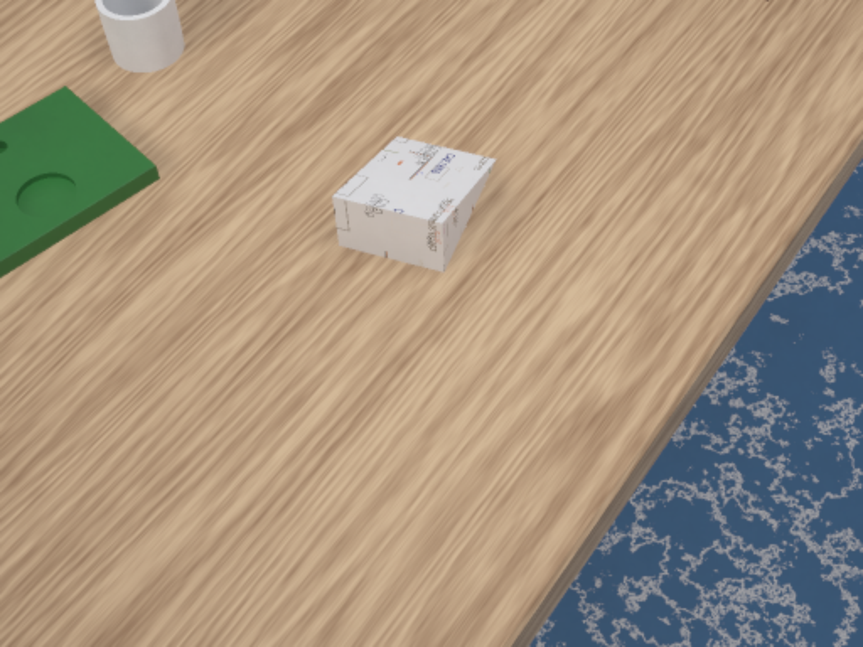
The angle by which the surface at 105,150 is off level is 0°.
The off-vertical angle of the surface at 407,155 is 66°.
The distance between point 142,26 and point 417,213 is 19.4 cm.
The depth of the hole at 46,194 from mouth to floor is 0.3 cm.
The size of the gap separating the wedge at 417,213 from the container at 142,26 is 13.3 cm.
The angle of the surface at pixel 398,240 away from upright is 0°.
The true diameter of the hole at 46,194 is 2.9 cm.
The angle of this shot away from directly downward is 38°.
